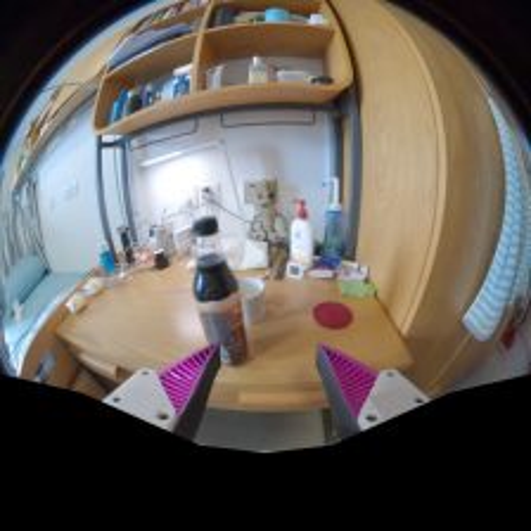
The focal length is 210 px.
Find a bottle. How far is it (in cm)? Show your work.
Position in the image: (216, 292)
Edges: (195, 294), (237, 287)
Size in pixels = sqrt((237 - 195)**2 + (294 - 287)**2) = 43 px
True size ~ 6.0 cm
Distance from the camera = focal length * true size / size in pixels = 210 * 6.0 / 43 = 29.3 cm
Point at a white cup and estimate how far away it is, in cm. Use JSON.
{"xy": [247, 288], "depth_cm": 49.5}
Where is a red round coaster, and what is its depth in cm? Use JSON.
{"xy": [335, 316], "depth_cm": 46.0}
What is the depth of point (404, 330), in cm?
35.0
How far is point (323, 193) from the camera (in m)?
0.731
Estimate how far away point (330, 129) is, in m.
0.606
